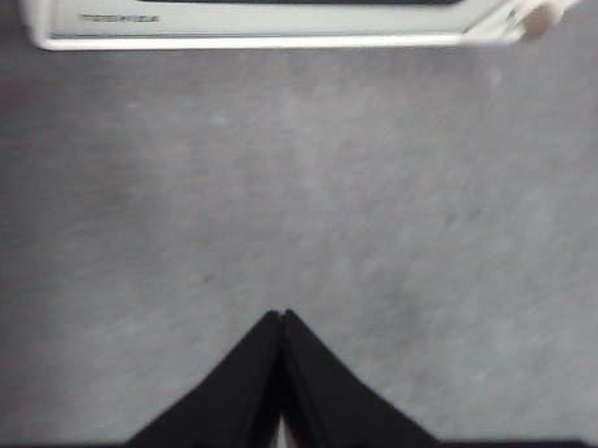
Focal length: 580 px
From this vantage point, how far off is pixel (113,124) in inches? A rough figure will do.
14 inches
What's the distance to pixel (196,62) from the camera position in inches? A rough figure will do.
15 inches
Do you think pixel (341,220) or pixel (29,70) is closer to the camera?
Pixel (29,70)
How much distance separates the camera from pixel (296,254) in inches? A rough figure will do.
15 inches
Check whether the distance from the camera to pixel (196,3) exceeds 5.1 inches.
Yes
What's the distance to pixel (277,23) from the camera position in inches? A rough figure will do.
14 inches
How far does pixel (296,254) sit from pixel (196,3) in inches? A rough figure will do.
6 inches
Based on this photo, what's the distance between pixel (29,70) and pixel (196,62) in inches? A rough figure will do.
4 inches
